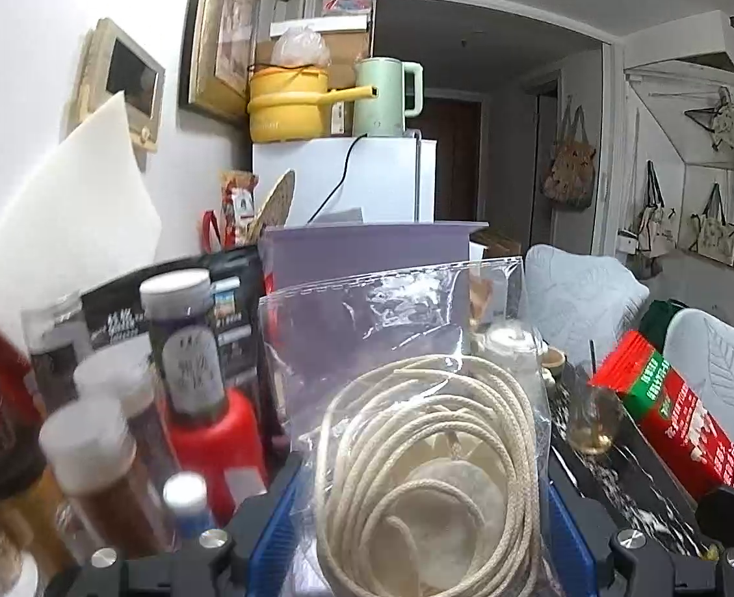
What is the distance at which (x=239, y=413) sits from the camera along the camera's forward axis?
33.0cm

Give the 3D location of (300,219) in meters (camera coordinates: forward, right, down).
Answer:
(1.089, -0.188, -0.221)

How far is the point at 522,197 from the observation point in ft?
10.48

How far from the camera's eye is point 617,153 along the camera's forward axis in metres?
1.69

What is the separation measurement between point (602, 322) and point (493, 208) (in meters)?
3.21

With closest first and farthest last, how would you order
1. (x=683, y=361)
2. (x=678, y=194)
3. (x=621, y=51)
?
(x=683, y=361), (x=621, y=51), (x=678, y=194)

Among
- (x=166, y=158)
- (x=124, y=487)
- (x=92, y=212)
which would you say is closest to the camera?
(x=124, y=487)

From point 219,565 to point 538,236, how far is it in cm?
330.8

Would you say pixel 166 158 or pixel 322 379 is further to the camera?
pixel 166 158

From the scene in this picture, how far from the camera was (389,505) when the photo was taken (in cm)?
8.7

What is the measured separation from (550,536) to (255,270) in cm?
40.8

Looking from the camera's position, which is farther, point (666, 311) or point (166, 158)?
point (666, 311)

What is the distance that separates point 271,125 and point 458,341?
3.405 ft

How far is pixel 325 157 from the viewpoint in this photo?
1048mm

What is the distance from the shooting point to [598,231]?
1.84 meters

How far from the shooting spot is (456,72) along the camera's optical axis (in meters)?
2.92

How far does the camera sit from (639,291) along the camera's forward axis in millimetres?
598

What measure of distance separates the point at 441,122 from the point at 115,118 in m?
3.76

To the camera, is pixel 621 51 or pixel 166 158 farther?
pixel 621 51

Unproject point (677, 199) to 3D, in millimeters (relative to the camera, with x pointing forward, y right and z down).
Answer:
(1776, 1775, -662)

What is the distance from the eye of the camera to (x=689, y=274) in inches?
73.04

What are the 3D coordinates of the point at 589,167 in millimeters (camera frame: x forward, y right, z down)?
(1924, 1215, -787)

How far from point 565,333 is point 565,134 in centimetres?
195.3
